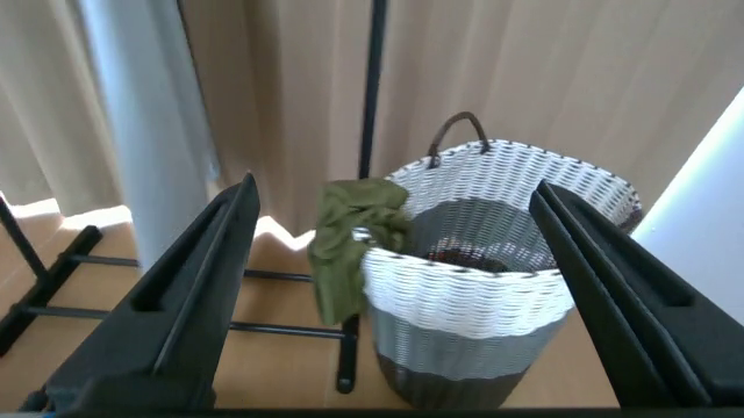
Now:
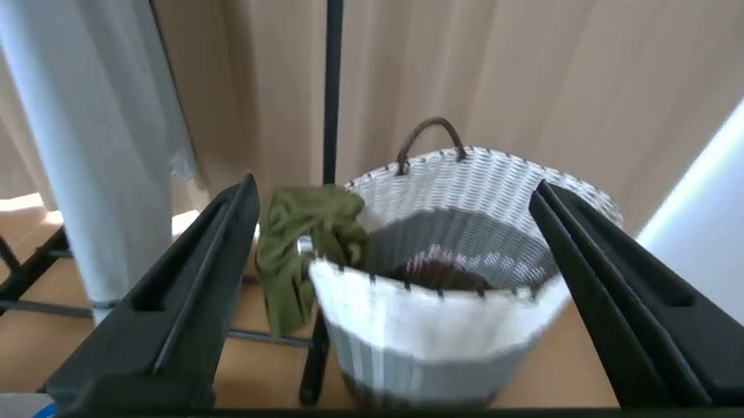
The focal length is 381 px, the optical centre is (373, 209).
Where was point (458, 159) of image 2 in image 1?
[482, 152]
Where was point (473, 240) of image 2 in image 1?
[493, 229]
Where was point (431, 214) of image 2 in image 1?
[455, 205]
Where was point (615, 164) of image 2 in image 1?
[621, 152]
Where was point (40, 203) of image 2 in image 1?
[56, 209]
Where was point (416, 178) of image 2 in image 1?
[445, 170]
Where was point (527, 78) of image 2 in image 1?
[540, 73]
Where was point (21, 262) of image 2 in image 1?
[47, 268]
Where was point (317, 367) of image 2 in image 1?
[350, 356]
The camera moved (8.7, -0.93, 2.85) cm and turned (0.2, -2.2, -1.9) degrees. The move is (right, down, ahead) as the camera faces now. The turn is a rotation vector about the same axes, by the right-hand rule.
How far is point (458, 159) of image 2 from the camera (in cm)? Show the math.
Match in image 1: (482, 152)
Lens distortion: small
Corrected for the turn = (482, 152) rotated by (-0.2, 2.2, 1.9) degrees = (500, 157)
Shift in x = 500 − 458 = 42 px
Pixels from centre = 500 − 373 = 127 px
Depth = (focal length × move right − pixels from centre × move ahead) ÷ shift = (381 × 8.7 − 127 × 2.85) ÷ 42 = (3314.7 − 361.95) ÷ 42 = 2952.75 ÷ 42 = 70.3 cm
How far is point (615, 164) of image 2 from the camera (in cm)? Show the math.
Match in image 1: (621, 152)
Lens distortion: small
Corrected for the turn = (621, 152) rotated by (-0.2, 2.2, 1.9) degrees = (644, 161)
Shift in x = 644 − 615 = 29 px
Pixels from centre = 644 − 373 = 271 px
Depth = (focal length × move right − pixels from centre × move ahead) ÷ shift = (381 × 8.7 − 271 × 2.85) ÷ 29 = (3314.7 − 772.35) ÷ 29 = 2542.35 ÷ 29 = 87.7 cm
